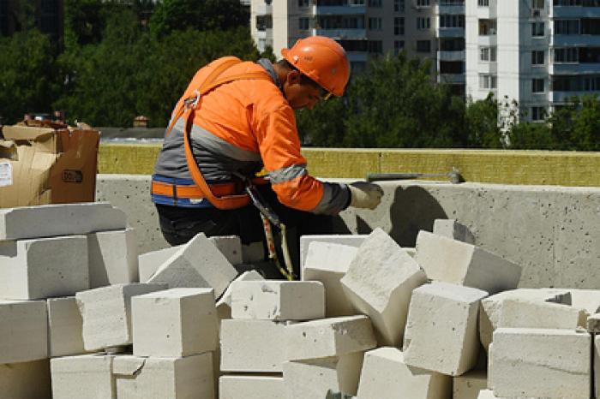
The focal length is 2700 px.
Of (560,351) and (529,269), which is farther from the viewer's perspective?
(529,269)

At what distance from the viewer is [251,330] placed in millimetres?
13109

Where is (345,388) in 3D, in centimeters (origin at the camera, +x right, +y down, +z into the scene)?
(21, 90, 1287)

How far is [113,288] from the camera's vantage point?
13.6 m

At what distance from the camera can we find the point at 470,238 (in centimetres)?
1488

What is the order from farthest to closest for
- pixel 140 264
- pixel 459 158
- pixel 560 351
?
pixel 459 158 → pixel 140 264 → pixel 560 351

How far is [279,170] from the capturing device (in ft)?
48.0

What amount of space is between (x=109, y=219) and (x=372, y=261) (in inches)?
83.6

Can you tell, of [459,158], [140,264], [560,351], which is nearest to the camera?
[560,351]

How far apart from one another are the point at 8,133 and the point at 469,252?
408 cm

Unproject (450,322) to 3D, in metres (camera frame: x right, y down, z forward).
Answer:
(0.69, 0.56, 12.34)

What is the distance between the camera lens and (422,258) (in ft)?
44.9

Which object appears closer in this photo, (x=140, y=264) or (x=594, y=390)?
(x=594, y=390)

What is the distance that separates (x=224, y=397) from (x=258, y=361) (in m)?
0.26

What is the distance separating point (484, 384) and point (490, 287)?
1.19m

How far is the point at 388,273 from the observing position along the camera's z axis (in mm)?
12961

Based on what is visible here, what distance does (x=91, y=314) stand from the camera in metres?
13.6

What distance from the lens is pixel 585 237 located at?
14.9 meters

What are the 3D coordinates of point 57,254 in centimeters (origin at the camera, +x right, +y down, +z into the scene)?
(-126, 29, 1396)

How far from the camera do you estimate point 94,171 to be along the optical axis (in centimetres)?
1662

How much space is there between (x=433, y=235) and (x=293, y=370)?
1136mm

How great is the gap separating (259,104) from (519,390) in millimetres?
3569

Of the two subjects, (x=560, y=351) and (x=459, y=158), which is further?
(x=459, y=158)
